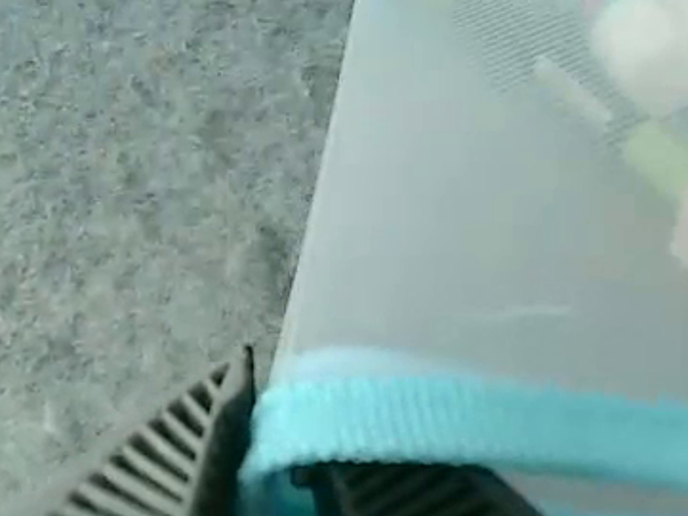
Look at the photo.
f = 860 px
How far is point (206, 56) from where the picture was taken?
269 millimeters
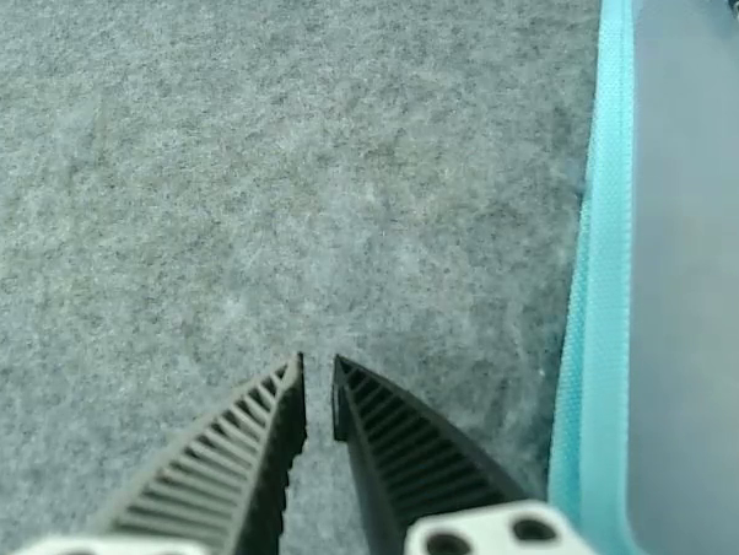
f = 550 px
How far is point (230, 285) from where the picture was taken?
183 millimeters
